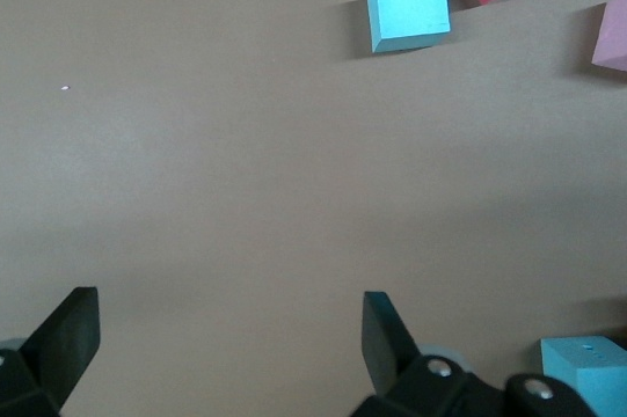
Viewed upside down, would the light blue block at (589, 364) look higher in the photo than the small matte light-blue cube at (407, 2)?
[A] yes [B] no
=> A
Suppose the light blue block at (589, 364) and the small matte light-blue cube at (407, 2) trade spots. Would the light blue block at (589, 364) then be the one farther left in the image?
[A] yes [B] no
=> A
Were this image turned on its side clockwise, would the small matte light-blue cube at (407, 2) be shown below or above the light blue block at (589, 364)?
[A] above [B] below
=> A
